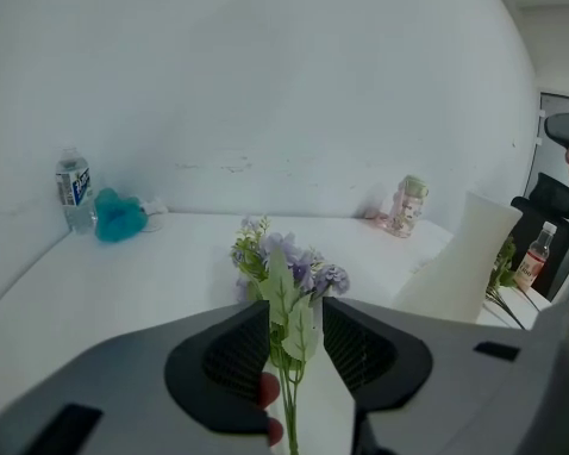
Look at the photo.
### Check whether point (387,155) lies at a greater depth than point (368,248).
yes

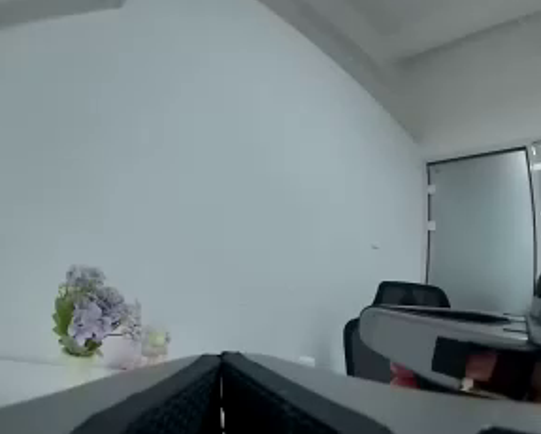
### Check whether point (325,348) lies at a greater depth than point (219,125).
yes

